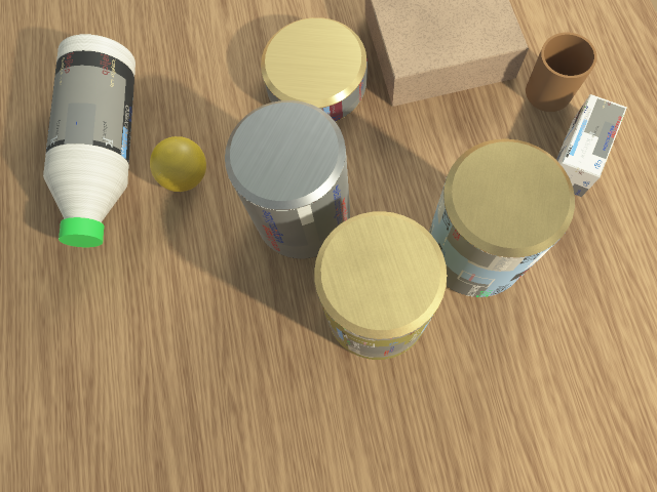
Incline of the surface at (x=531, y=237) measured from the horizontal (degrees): 0
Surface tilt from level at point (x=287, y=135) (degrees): 0
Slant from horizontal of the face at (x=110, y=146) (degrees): 57
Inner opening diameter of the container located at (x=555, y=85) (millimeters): 36
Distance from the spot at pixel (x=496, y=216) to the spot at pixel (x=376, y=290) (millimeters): 80
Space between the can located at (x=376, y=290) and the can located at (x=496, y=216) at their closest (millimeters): 14
